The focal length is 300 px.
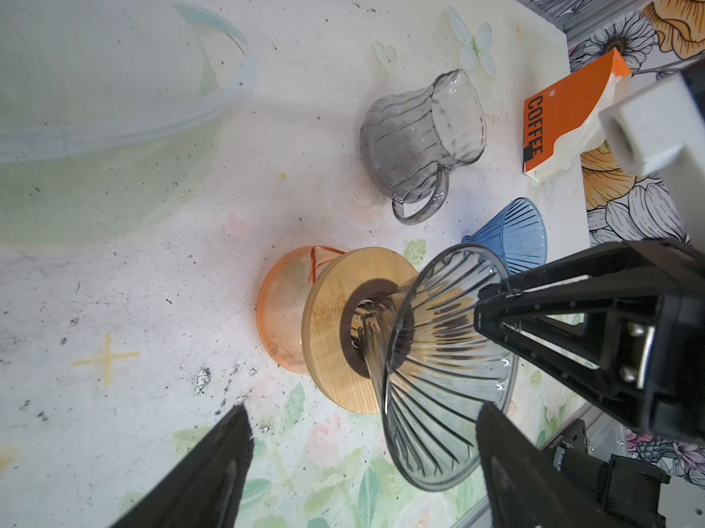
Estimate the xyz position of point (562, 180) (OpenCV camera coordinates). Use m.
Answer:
(0.409, -0.153, 0.555)

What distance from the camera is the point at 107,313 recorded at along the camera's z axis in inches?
8.12

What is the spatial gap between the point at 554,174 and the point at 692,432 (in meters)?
0.469

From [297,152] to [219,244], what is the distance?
0.347 ft

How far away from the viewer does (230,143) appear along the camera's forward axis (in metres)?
0.249

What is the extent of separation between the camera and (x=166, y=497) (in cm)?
6.3

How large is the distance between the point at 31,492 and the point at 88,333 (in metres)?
0.087

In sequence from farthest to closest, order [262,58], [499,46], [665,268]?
[499,46]
[262,58]
[665,268]

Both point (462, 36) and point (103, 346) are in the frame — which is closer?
point (103, 346)

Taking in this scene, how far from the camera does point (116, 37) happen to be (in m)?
0.213

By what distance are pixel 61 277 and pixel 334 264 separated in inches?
6.80

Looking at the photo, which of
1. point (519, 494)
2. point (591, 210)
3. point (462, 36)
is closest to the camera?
point (519, 494)

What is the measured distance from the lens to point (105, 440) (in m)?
0.204

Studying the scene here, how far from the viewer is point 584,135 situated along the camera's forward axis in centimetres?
41.8

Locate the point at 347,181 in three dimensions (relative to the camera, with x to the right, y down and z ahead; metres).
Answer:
(-0.004, -0.080, 0.305)

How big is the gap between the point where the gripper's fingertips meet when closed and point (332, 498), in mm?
246

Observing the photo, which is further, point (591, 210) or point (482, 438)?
point (591, 210)

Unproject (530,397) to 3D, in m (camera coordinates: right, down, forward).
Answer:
(0.281, 0.196, 0.462)

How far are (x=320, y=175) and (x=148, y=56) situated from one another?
15.1 centimetres

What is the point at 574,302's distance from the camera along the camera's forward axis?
0.440 feet

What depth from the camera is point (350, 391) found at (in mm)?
182

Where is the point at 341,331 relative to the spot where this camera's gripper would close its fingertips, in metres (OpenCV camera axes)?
(-0.010, -0.010, 0.085)

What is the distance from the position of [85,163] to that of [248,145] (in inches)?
4.24

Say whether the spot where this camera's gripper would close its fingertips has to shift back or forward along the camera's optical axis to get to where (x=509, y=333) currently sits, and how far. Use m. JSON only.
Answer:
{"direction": "forward", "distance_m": 0.064}

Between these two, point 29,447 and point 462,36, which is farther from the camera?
point 462,36

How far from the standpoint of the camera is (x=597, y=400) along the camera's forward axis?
13.7 centimetres

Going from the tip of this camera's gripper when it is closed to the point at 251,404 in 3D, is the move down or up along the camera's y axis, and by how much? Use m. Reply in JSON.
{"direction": "down", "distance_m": 0.059}
